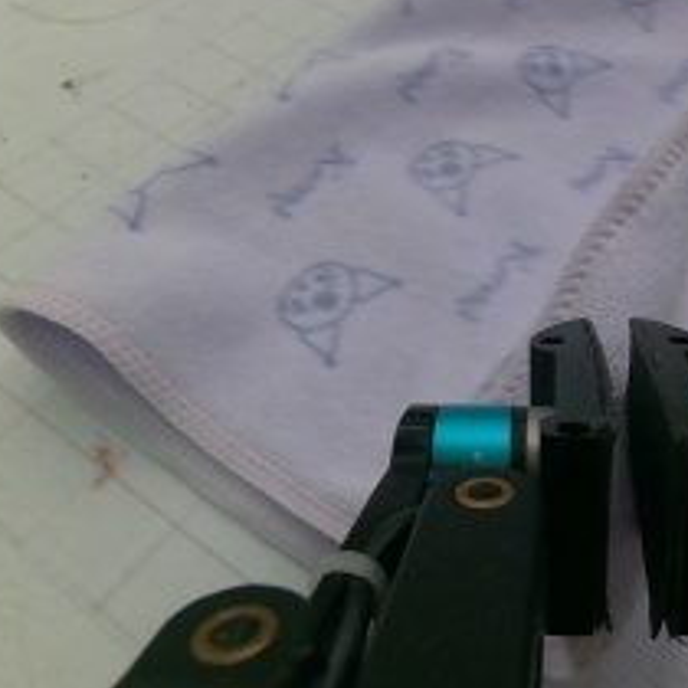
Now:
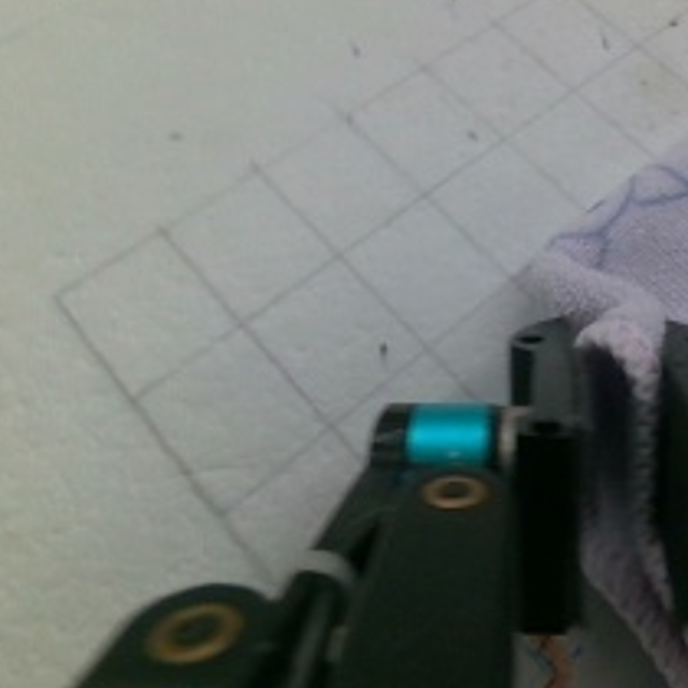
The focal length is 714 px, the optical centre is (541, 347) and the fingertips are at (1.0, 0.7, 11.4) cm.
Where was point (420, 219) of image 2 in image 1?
[42, 231]
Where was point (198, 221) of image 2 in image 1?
out of view
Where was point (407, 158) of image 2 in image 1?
[36, 197]
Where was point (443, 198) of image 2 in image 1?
[60, 216]
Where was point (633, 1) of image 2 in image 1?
[212, 76]
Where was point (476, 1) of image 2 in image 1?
[97, 94]
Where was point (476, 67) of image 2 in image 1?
[92, 134]
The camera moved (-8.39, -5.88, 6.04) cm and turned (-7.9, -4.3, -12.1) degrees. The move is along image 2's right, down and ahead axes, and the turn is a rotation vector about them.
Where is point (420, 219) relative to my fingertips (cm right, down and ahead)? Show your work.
Same point in image 1: (42, 231)
Lens distortion: small
With the camera's turn undone = (42, 231) rotated by (7.9, 4.3, 12.1) degrees = (144, 38)
Shift in x = 144 - 420 = -276 px
Pixels from centre = 144 - 541 = -397 px
Depth = (focal length · move right - pixels from centre · move ahead) / shift = (714 · (-8.39) - (-397) · 6.04) / (-276) = (-5990.46 - (-2397.88)) / (-276) = -3592.58 / (-276) = 13.0 cm
Right of the camera = (x - centre x) · depth / focal length = (420 - 541) · 13.0 / 714 = -2.2 cm
Down from the camera = (y - centre y) · depth / focal length = (219 - 347) · 13.0 / 714 = -2.3 cm
From the fingertips = (right, down, depth) - fingertips = (-2.2, -2.3, 13.0) - (1.0, 0.7, 11.4) = (-3.2, -3.0, 1.6) cm
Between the fingers? no
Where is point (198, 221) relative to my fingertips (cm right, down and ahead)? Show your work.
Same point in image 1: out of view, so can't triangulate
Depth by eye ≈ 12.3 cm
Right of the camera = (x - centre x) · depth / focal length = (198 - 541) · 12.3 / 714 = -5.9 cm
Down from the camera = (y - centre y) · depth / focal length = (221 - 347) · 12.3 / 714 = -2.2 cm
From the fingertips = (right, down, depth) - fingertips = (-5.9, -2.2, 12.3) - (1.0, 0.7, 11.4) = (-6.9, -2.9, 0.9) cm
Between the fingers? no
